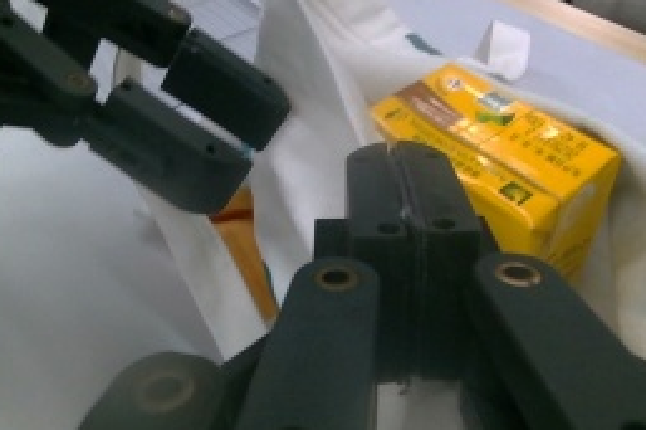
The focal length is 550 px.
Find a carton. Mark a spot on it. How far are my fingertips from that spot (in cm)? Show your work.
Where the fingertips would meet: at (386, 187), depth ≈ 11.2 cm
Carton: at (516, 167), depth ≈ 14.5 cm
Ahead = object depth - fingertip depth = 14.5 - 11.2 = 3.3 cm
Right of the fingertips ≈ 3.7 cm
Down from the fingertips ≈ -0.3 cm
Straight-line distance = √(ahead² + right² + down²) = √(3.3² + 3.7² + (-0.3)²) = 5.0 cm
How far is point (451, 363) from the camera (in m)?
0.078
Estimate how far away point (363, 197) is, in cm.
9.0
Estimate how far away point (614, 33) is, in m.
0.449
